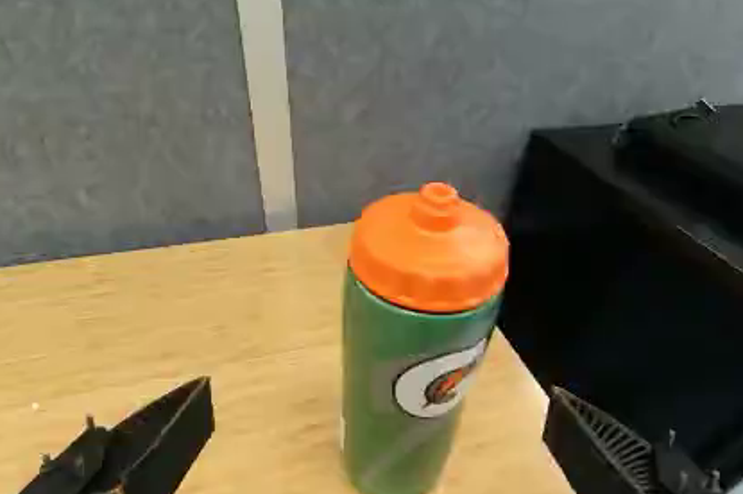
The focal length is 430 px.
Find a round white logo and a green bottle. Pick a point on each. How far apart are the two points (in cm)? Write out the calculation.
Round white logo: pixel (435, 383), depth ≈ 20.3 cm
Green bottle: pixel (427, 271), depth ≈ 16.6 cm
Difference in the image plane ≈ 5.2 cm
Depth difference = 20.3 − 16.6 = 3.7 cm
Straight-line distance = √(difference in the image plane² + depth difference²) = √(5.2² + 3.7²) = 6.4 cm
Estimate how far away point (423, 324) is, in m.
0.176
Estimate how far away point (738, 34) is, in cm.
60.5
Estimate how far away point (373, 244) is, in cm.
17.5
